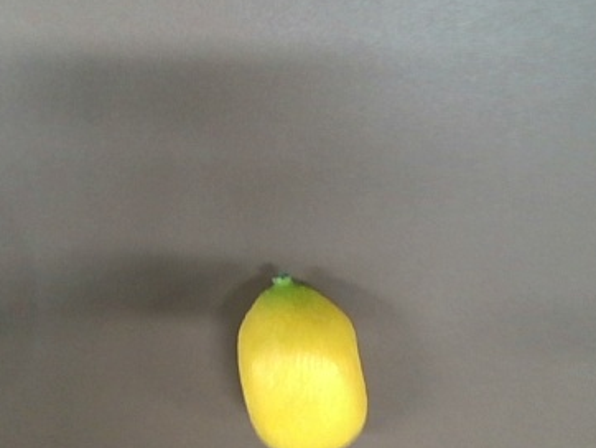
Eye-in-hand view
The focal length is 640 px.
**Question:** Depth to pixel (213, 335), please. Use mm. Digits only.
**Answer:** 340

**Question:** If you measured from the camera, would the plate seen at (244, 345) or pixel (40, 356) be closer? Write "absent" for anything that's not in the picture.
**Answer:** absent

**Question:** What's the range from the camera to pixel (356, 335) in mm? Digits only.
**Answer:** 337

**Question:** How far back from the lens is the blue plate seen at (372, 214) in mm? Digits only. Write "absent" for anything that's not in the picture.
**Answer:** absent

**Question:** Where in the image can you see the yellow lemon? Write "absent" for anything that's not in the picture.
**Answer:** (303, 371)

